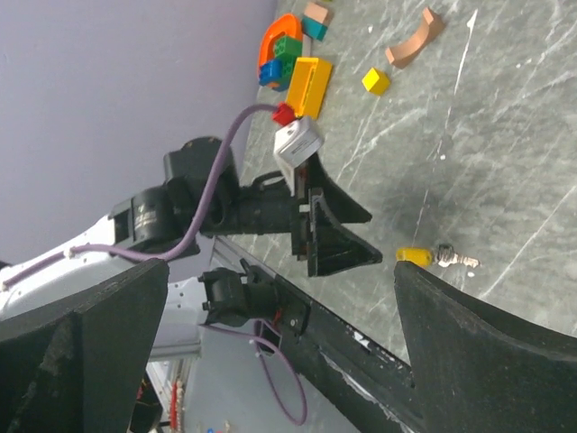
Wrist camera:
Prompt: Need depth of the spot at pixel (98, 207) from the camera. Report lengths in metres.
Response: Approximately 0.801 m.

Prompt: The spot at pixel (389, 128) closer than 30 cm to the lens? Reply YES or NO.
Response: NO.

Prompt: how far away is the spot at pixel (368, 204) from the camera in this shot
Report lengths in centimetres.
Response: Approximately 56.4 cm.

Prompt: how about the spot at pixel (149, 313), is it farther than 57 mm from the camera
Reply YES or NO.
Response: YES.

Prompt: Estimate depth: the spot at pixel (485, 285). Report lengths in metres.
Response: Approximately 0.412 m.

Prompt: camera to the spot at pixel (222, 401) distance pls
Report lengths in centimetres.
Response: Approximately 85.1 cm.

